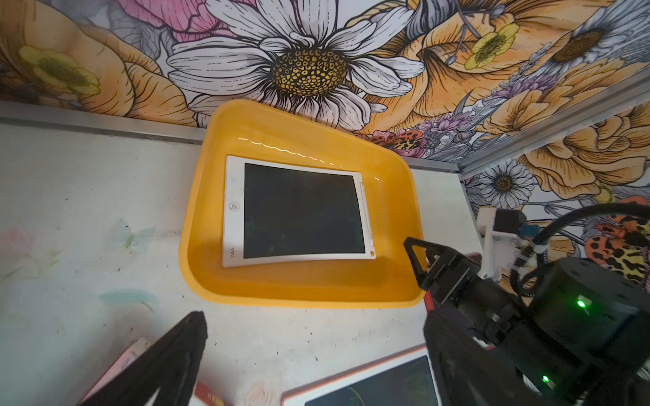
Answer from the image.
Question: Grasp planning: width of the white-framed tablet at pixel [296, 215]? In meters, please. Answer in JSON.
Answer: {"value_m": 0.148}

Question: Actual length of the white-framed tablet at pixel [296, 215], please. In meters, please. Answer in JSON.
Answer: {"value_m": 0.245}

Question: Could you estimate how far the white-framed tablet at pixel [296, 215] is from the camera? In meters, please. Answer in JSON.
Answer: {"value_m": 0.360}

